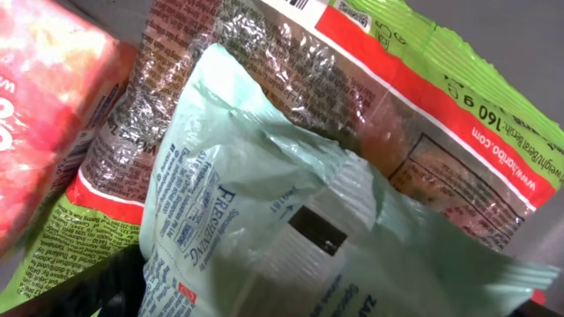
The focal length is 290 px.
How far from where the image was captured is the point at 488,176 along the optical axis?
0.08 metres

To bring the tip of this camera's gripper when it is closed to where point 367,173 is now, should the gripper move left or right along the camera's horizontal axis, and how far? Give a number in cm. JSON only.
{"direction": "right", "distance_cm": 2.0}

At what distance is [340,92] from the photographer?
2.78 inches

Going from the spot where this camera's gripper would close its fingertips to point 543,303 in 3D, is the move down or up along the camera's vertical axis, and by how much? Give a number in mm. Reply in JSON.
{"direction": "down", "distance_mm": 18}

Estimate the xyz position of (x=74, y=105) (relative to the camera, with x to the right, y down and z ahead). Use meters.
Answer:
(-0.052, -0.014, 0.071)

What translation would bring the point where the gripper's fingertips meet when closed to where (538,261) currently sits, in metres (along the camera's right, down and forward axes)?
(0.098, 0.005, 0.011)

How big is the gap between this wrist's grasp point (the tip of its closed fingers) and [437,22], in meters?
0.10

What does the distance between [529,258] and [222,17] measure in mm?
136

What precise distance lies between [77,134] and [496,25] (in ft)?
0.45

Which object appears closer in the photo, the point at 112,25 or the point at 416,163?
the point at 416,163

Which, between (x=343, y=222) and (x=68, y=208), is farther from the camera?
(x=68, y=208)

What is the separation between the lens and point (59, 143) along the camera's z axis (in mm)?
74

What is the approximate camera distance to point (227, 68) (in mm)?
70

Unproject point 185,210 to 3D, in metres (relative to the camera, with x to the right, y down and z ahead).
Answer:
(-0.023, 0.012, 0.066)

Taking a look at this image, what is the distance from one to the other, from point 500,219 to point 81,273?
116 mm

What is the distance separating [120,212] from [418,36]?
10.1 centimetres

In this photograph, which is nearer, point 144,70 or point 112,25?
point 144,70

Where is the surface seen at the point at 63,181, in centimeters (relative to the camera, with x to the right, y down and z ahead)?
(-6.4, 0.7, 8.2)

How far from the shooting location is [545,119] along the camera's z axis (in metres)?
0.10

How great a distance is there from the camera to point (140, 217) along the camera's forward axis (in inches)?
3.36

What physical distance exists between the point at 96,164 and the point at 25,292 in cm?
5.2

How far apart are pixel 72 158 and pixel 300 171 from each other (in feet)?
0.21

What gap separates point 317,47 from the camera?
68 millimetres

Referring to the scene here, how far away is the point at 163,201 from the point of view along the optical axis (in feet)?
0.23

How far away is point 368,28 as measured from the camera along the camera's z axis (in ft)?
0.23
